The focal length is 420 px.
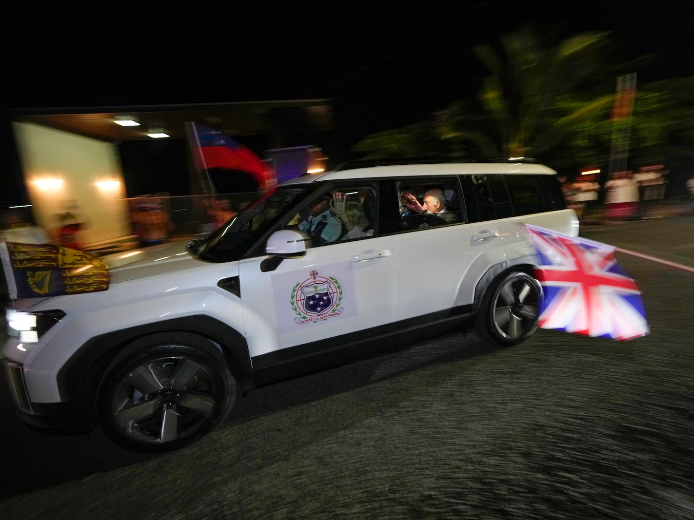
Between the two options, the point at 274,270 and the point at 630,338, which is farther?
the point at 630,338

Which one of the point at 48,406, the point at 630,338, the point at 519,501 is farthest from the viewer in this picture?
the point at 630,338

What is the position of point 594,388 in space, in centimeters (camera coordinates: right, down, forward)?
(191, 99, 323)

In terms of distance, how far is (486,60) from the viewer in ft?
47.2

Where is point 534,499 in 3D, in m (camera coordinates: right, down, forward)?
(0.98, 1.25, 2.18)

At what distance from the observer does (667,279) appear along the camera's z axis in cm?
614

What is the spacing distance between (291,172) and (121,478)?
7.95m

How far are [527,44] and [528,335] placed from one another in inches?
510

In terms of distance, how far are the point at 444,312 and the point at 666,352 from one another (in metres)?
2.07

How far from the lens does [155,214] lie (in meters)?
11.4

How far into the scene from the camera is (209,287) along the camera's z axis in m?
2.79

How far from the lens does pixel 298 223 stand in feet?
10.8

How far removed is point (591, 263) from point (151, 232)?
10281mm

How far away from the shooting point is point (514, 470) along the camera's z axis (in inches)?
94.7

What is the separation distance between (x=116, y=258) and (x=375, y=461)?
249 centimetres

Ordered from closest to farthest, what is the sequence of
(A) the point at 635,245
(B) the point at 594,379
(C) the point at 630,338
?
(B) the point at 594,379
(C) the point at 630,338
(A) the point at 635,245

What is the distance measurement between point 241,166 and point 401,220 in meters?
6.51

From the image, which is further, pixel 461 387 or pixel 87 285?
pixel 461 387

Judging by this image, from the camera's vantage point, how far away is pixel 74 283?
261cm

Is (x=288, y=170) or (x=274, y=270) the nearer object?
(x=274, y=270)

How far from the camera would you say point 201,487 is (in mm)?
2476

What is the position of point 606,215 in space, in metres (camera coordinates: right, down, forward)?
(8.17, -1.39, 13.11)

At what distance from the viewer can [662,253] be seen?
8.02 m
